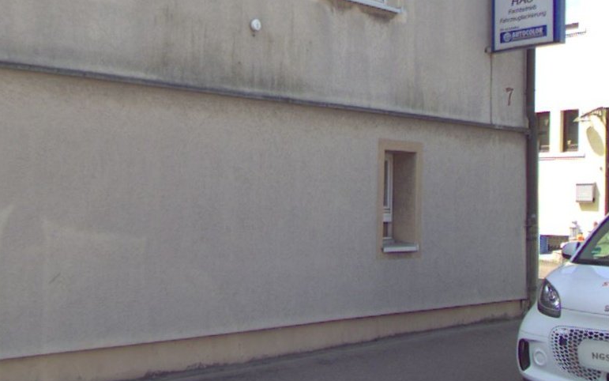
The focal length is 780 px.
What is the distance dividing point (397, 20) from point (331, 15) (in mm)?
915

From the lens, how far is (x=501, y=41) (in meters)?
8.91

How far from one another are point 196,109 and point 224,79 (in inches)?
16.0

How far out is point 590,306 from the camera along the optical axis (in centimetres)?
564

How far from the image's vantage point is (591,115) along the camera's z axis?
662 inches

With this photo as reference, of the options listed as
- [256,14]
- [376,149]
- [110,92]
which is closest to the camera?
[110,92]

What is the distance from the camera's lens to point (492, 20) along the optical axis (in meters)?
9.02

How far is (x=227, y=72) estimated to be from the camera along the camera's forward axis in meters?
6.35

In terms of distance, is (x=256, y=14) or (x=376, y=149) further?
(x=376, y=149)

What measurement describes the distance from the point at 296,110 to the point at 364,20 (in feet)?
4.26

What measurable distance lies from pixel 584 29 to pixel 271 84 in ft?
39.9

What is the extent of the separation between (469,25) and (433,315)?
3.03 metres

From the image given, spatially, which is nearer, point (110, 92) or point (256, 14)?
point (110, 92)

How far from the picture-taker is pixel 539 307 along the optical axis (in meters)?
6.09

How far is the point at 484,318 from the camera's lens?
8920 millimetres

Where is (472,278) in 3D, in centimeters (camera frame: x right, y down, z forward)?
(177, 91, 867)

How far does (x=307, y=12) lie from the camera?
7016 mm

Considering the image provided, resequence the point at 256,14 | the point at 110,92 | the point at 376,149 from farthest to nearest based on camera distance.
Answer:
the point at 376,149 > the point at 256,14 > the point at 110,92

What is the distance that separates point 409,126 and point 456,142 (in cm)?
79

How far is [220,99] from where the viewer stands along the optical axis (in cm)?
622

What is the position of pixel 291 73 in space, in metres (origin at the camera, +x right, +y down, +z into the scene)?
(-0.12, -0.98, 6.85)

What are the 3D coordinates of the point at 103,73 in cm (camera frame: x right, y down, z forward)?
(-143, -80, 543)
